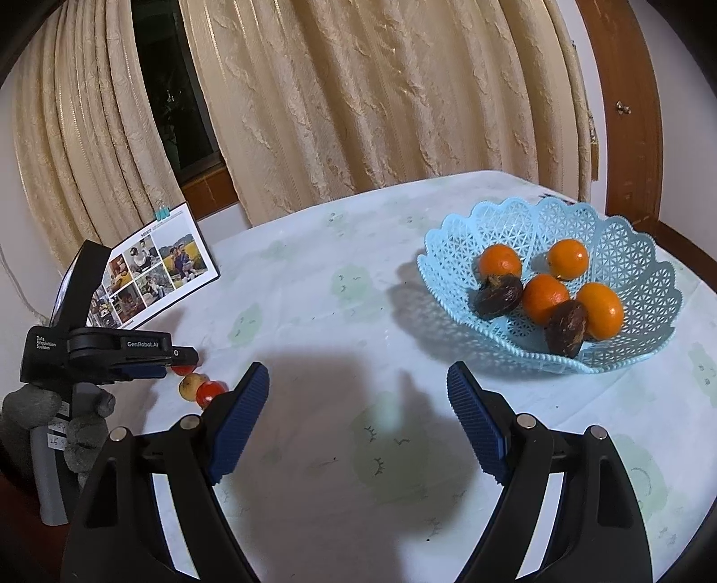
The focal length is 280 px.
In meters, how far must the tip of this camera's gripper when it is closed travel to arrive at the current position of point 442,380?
0.071

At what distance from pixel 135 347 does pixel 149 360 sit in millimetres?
17

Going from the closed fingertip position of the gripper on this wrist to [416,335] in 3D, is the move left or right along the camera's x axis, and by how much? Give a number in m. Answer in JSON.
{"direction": "right", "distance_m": 0.046}

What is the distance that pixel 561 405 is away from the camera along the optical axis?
0.405ft

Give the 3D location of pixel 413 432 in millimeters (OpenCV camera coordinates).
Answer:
(34, 81, 145)

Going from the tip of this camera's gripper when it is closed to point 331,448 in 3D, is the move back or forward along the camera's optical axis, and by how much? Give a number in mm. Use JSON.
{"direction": "forward", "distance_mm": 20}

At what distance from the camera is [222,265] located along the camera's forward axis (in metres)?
0.451

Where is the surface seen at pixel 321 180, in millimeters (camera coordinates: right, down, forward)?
(-80, -269, 612)

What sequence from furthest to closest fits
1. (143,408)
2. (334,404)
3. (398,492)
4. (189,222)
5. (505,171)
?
(505,171) > (189,222) > (143,408) > (334,404) > (398,492)

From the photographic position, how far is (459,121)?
66.4 cm

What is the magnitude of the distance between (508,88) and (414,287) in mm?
784

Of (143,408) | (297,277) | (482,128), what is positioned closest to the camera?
(143,408)

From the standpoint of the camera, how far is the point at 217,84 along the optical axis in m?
0.465

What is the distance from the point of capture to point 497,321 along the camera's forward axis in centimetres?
18.7

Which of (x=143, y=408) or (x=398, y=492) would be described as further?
(x=143, y=408)

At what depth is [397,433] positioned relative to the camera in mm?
147

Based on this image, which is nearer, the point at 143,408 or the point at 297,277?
the point at 143,408

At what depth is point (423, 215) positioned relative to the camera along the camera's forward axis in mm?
394

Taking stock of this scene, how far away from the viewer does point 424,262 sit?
191 mm

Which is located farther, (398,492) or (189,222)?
(189,222)

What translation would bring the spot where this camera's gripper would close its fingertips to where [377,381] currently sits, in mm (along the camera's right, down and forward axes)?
(14, 24, 54)

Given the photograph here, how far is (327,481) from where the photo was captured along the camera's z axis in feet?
0.432

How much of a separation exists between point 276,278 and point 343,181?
0.489m

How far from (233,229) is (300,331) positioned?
0.652 m

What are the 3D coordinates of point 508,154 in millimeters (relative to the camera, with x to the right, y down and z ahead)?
(478, -438, 682)

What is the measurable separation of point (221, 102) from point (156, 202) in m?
0.310

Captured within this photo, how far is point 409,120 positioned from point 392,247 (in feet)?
1.557
